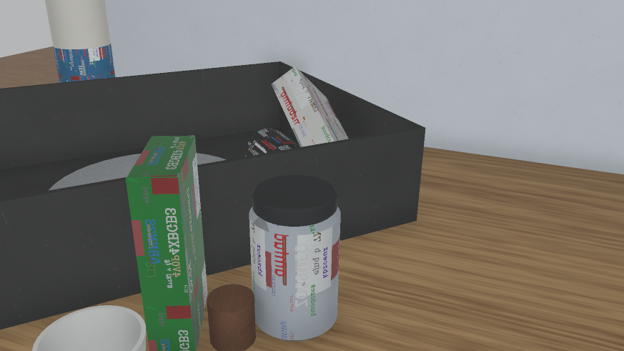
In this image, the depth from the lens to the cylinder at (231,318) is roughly 44.0 cm.
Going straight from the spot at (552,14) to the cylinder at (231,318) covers 62.0 cm.
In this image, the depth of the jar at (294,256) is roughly 42.8 cm.
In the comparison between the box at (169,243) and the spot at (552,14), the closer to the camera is the box at (169,243).
